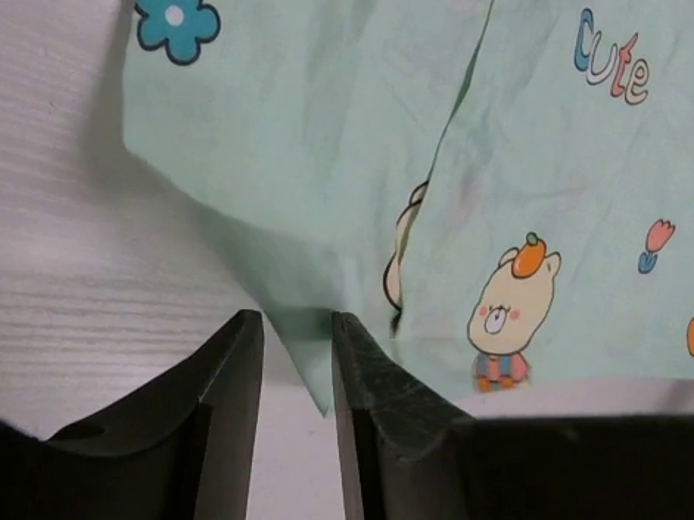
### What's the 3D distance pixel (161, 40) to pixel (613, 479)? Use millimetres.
154 mm

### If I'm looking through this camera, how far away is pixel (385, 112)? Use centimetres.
20.9 cm

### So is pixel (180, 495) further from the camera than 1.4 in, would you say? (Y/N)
Y

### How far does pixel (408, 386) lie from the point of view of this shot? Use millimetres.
94 mm

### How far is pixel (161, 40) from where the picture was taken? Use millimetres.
152 mm

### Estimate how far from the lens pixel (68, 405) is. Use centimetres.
17.4 cm

